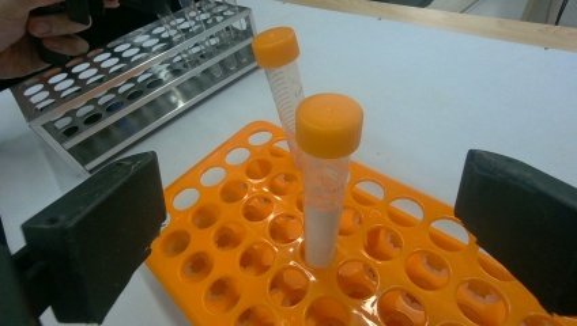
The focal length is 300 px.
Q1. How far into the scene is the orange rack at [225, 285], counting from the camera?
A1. 14.8cm

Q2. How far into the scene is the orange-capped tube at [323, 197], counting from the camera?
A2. 10.3cm

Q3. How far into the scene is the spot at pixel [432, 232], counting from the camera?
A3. 14.4cm

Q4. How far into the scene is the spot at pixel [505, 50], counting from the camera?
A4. 32.0cm

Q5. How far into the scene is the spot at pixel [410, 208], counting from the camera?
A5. 16.1cm

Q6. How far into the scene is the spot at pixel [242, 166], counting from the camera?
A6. 19.7cm

